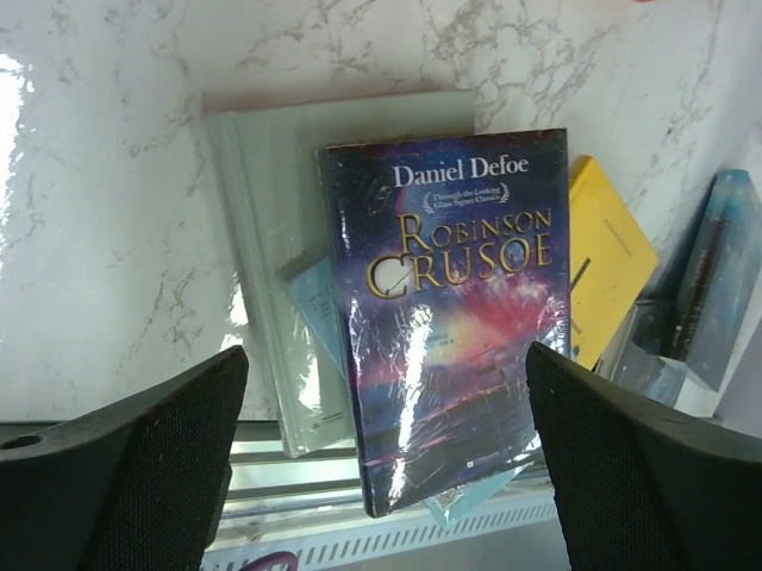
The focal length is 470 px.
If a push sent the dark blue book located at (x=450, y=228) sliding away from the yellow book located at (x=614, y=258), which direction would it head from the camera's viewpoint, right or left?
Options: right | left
left
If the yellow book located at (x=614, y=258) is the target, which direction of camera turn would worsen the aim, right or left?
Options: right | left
left
